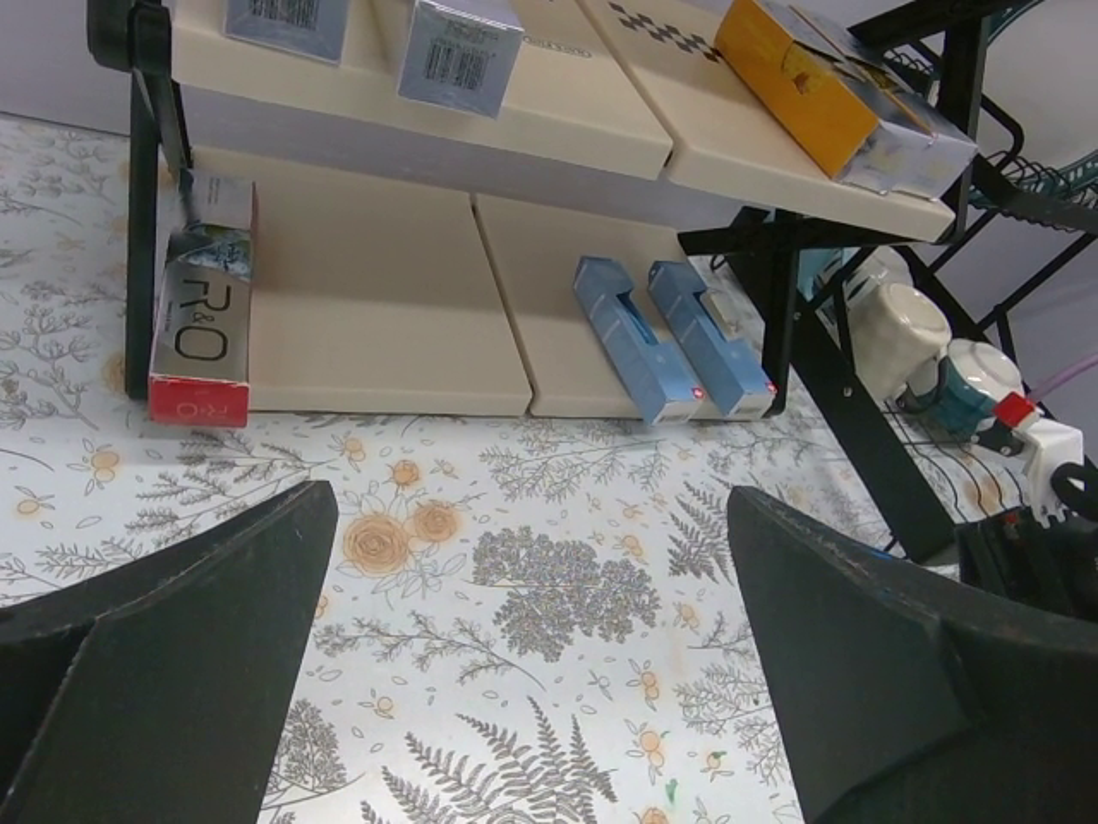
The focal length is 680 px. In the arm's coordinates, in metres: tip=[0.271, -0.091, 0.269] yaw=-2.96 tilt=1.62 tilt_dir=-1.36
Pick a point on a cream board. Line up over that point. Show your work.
Cream board: pixel (380, 316)
Where the gripper would land: (334, 782)
Gap right in the image ≈ -0.036 m, ignoring height (the point only appears right of the landing spot because of the viewpoint)
Gap up in the image ≈ 0.290 m
Image right, in the arm's axes = (cos(yaw), sin(yaw)) = (cos(-2.96), sin(-2.96)) = (-0.984, -0.181)
Image up, in the arm's axes = (-sin(yaw), cos(yaw)) = (0.181, -0.984)
Move = gap right × image right + gap up × image up = -0.036 × (-0.984, -0.181) + 0.290 × (0.181, -0.984) = (0.088, -0.279) m
New position = tip + move = (0.271, -0.091) + (0.088, -0.279) = (0.359, -0.370) m
Length of the move = √(0.088² + (-0.279)²) = 0.293 m
Lined up to begin with (within 0.02 m)? 0.293 ≥ 0.02, so no
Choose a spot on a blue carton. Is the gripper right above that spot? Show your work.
Blue carton: pixel (657, 376)
Where the gripper would land: (334, 782)
Gap right in the image ≈ 0.168 m
Gap up in the image ≈ 0.276 m
Image right, in the arm's axes = (cos(yaw), sin(yaw)) = (cos(-2.96), sin(-2.96)) = (-0.984, -0.181)
Image up, in the arm's axes = (-sin(yaw), cos(yaw)) = (0.181, -0.984)
Move = gap right × image right + gap up × image up = 0.168 × (-0.984, -0.181) + 0.276 × (0.181, -0.984) = (-0.115, -0.302) m
New position = tip + move = (0.271, -0.091) + (-0.115, -0.302) = (0.156, -0.393) m
Length of the move = √((-0.115)² + (-0.302)²) = 0.323 m
Lined up (within 0.02 m)? 0.323 ≥ 0.02, so no
